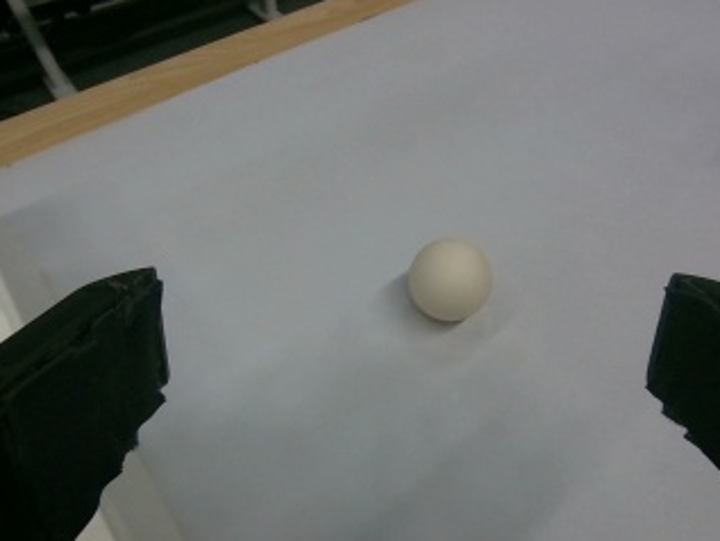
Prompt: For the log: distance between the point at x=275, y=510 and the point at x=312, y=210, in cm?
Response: Approximately 17.0cm.

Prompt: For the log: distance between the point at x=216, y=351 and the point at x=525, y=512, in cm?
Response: Approximately 15.4cm.

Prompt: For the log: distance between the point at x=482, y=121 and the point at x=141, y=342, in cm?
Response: Approximately 32.6cm.

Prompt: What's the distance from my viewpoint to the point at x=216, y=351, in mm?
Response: Around 241mm.

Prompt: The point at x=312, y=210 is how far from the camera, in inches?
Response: I'd say 11.9in.

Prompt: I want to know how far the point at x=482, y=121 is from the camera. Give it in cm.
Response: Looks like 35.6cm.

